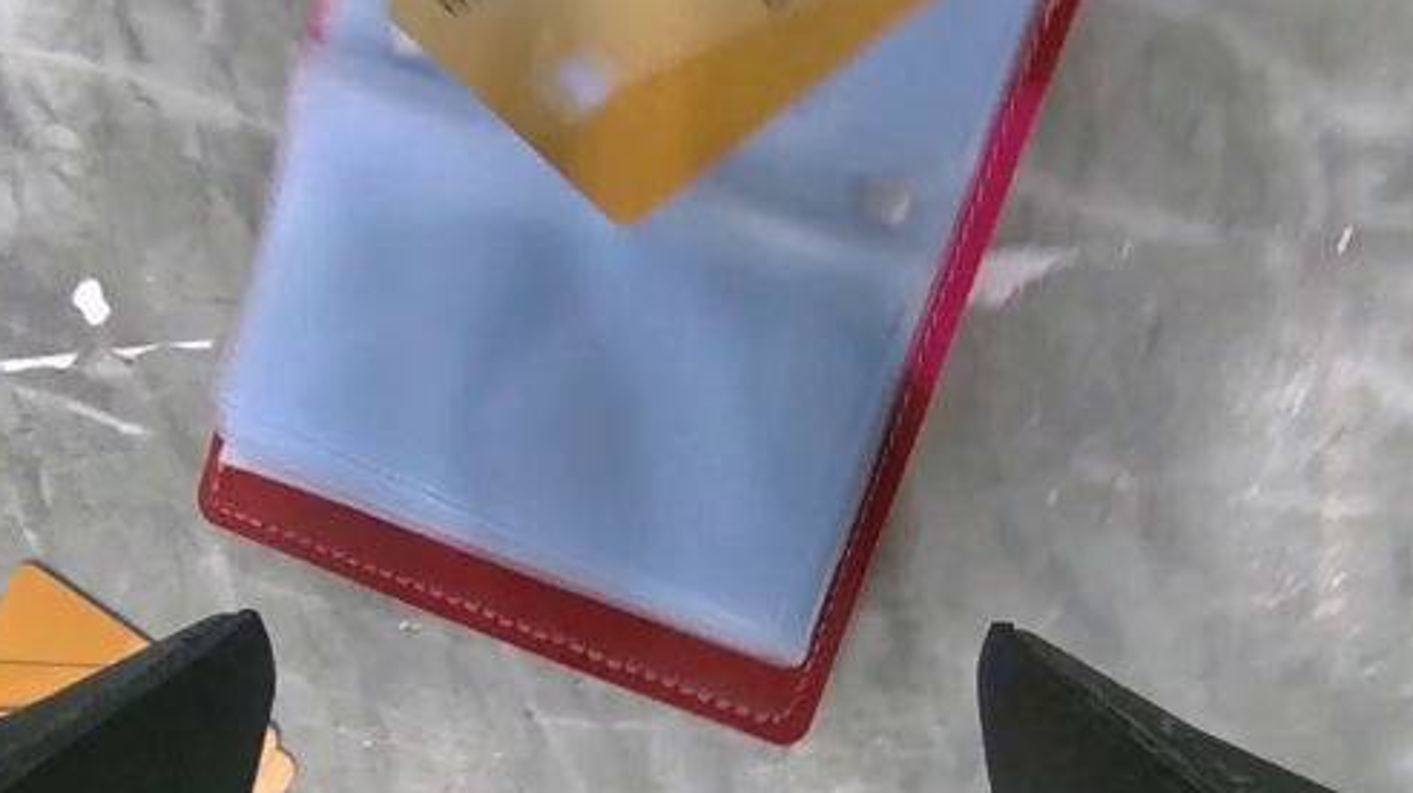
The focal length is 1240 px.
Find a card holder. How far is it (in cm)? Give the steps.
Position in the image: (570, 415)
Endpoints: (296, 76), (956, 320)
Apparent size = √((956 − 296)² + (320 − 76)²) = 704 px
Real size ≈ 10.4 cm
Depth = focal length × real size / apparent size = 1240 × 10.4 / 704 = 18.3 cm
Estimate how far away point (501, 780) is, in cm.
20.8
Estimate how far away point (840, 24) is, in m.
0.161
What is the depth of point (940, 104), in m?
0.173
